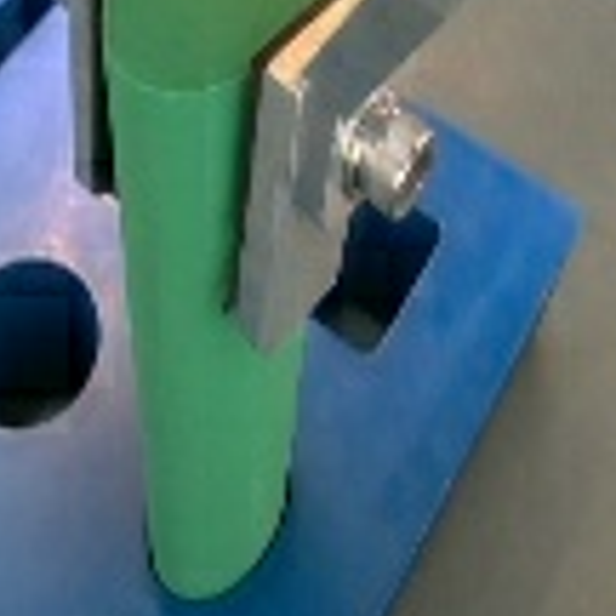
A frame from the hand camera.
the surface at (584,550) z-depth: 28.9 centimetres
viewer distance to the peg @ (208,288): 14.7 centimetres
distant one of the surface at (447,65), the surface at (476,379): The surface at (447,65)
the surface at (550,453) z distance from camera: 30.2 centimetres
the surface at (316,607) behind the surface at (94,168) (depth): 7.1 centimetres
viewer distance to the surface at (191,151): 12.7 centimetres
